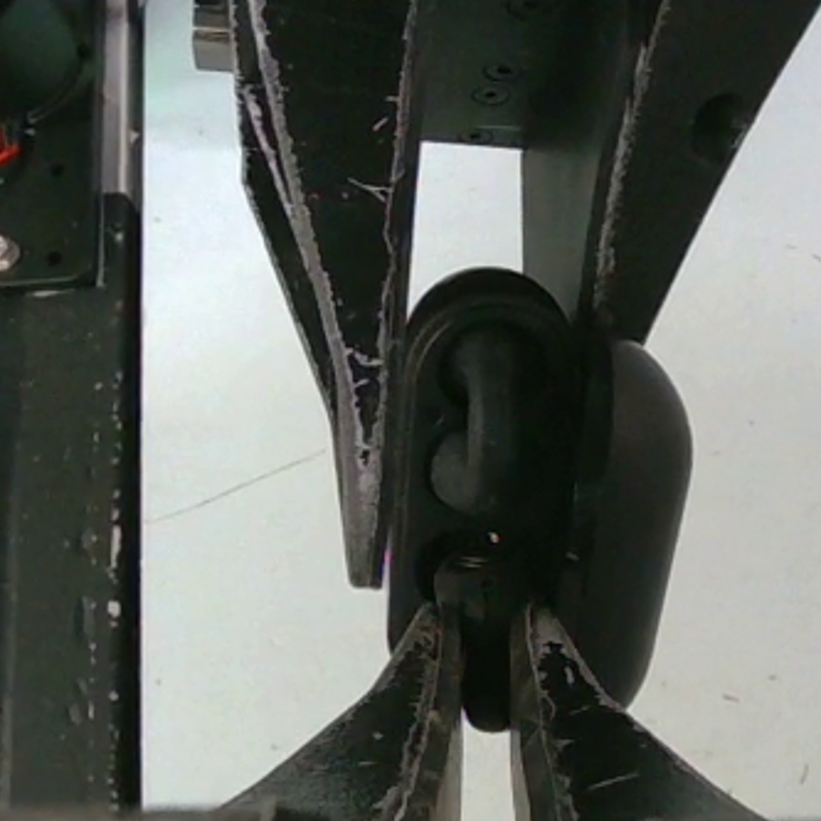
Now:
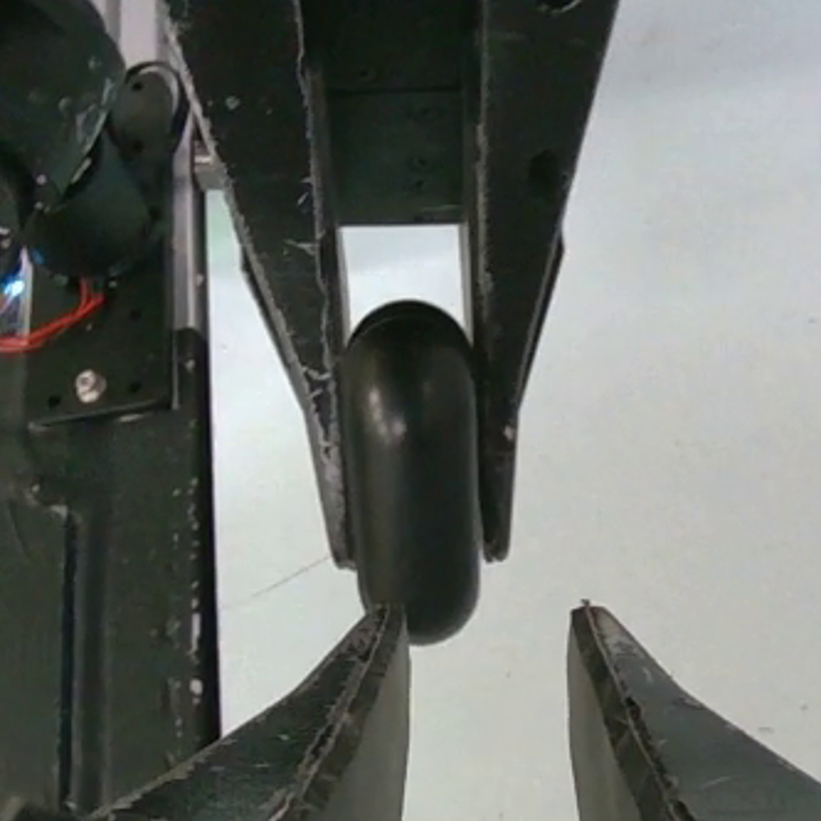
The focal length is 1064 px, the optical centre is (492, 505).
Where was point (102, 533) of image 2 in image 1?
[9, 425]
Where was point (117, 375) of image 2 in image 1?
[33, 243]
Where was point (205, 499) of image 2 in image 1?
[130, 396]
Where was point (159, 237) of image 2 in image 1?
[87, 82]
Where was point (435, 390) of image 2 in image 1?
[500, 404]
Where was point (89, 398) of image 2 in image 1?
out of view
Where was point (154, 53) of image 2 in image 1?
out of view
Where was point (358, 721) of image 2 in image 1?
on the gripper
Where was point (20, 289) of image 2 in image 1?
out of view
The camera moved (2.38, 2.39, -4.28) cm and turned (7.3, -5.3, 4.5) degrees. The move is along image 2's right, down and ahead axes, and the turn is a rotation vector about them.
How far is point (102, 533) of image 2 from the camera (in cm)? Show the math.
In image 1: (9, 425)
Lens distortion: small
Corrected for the turn = (9, 425) rotated by (-7.3, 5.3, -4.5) degrees = (124, 594)
Shift in y = 594 - 533 = 61 px
Pixels from centre = 594 - 505 = 89 px
Depth = (focal length * move down - pixels from centre * move ahead) / shift = (1064 * 2.39 - 89 * (-4.28)) / 61 = (2542.96 - (-380.92)) / 61 = 2923.88 / 61 = 47.9 cm
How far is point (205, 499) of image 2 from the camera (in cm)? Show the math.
In image 1: (130, 396)
Lens distortion: small
Corrected for the turn = (130, 396) rotated by (-7.3, 5.3, -4.5) degrees = (236, 557)
Shift in y = 557 - 499 = 58 px
Pixels from centre = 557 - 505 = 52 px
Depth = (focal length * move down - pixels from centre * move ahead) / shift = (1064 * 2.39 - 52 * (-4.28)) / 58 = (2542.96 - (-222.56)) / 58 = 2765.52 / 58 = 47.7 cm
